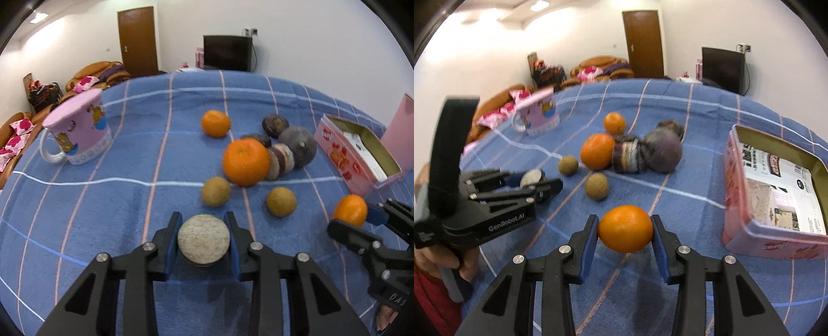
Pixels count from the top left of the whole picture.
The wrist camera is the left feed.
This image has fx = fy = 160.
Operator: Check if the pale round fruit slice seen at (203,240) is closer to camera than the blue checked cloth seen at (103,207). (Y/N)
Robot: Y.
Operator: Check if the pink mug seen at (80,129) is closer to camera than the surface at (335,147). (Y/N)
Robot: Y.
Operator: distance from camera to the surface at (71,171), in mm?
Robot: 172
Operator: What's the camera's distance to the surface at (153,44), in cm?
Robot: 279.0
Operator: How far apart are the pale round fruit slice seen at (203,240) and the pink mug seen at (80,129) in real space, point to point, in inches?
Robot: 7.6
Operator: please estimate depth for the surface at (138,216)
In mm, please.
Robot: 131
